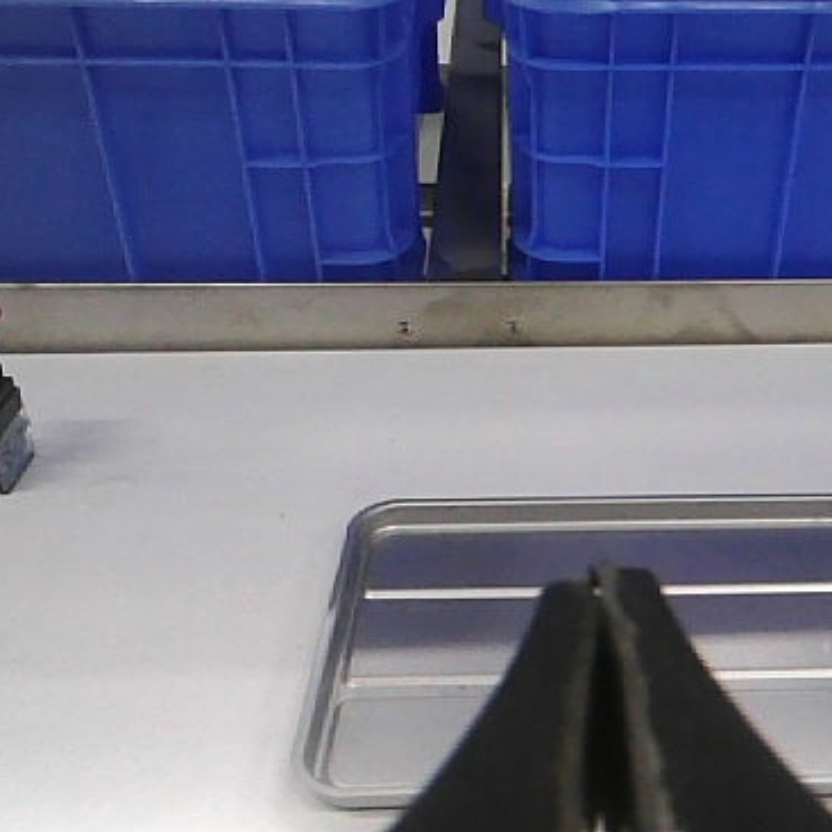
Operator: How far the fingers are from the tray located at x=409, y=724, in centimetres? Reply in plain English.
Robot: My estimate: 25.3 centimeters.
